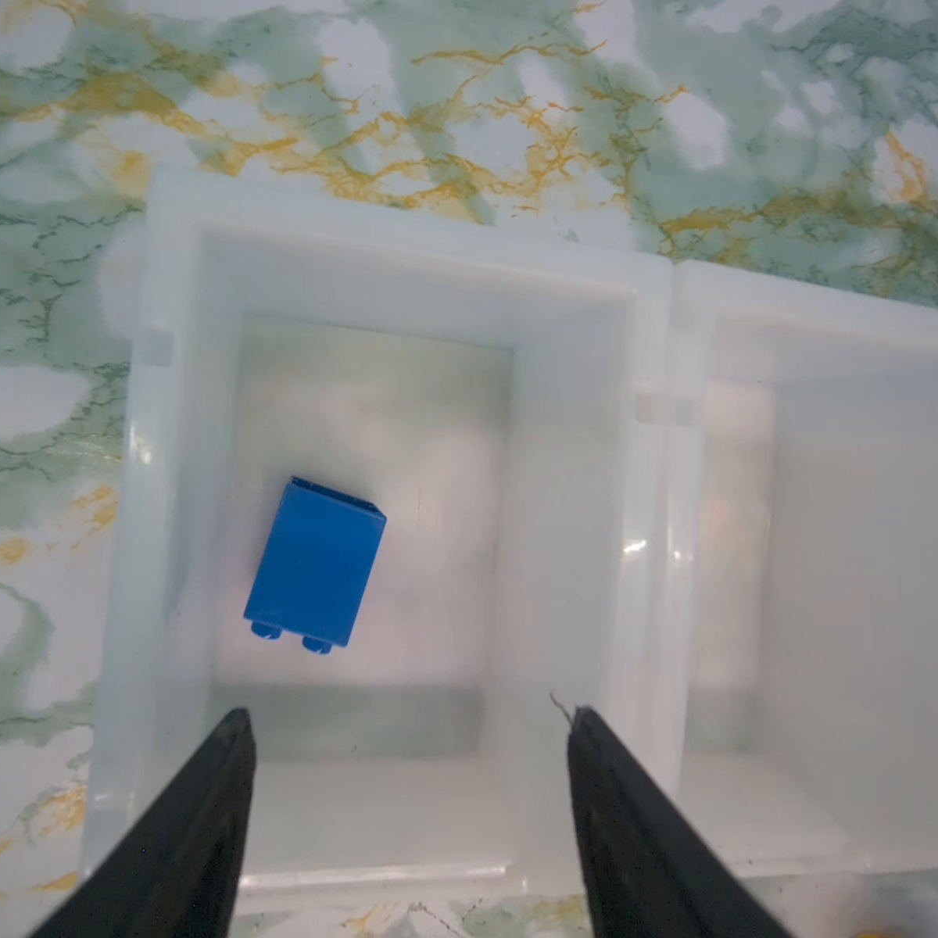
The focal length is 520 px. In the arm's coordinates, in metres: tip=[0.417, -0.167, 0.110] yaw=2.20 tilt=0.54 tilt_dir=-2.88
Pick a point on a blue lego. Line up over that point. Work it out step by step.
Blue lego: at (326, 529)
Spot straight below the gripper: (357, 624)
Gap right in the picture ≈ -0.009 m
Gap up in the picture ≈ 0.026 m
Picture right, in the arm's axes = (cos(yaw), sin(yaw)) = (cos(2.20), sin(2.20)) = (-0.589, 0.808)
Picture up, in the arm's axes = (-sin(yaw), cos(yaw)) = (-0.808, -0.589)
Move = gap right * picture right + gap up * picture up = -0.009 * (-0.589, 0.808) + 0.026 * (-0.808, -0.589) = (-0.016, -0.023) m
Goal = tip + move = (0.417, -0.167) + (-0.016, -0.023) = (0.401, -0.190) m
Length of the move = sqrt((-0.016)^2 + (-0.023)^2) = 0.028 m
Lined up to begin with (within 0.02 m)? 0.028 >= 0.02, so no
